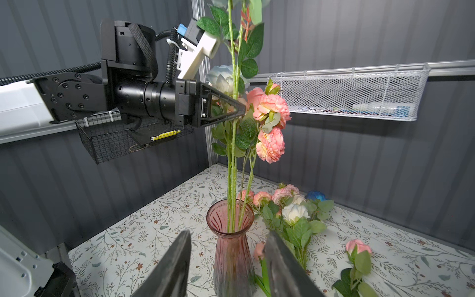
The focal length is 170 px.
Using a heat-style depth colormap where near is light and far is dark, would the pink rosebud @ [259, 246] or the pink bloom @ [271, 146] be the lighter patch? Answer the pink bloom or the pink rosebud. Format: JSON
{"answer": "the pink bloom"}
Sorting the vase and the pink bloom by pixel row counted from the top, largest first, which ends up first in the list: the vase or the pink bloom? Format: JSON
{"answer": "the vase"}
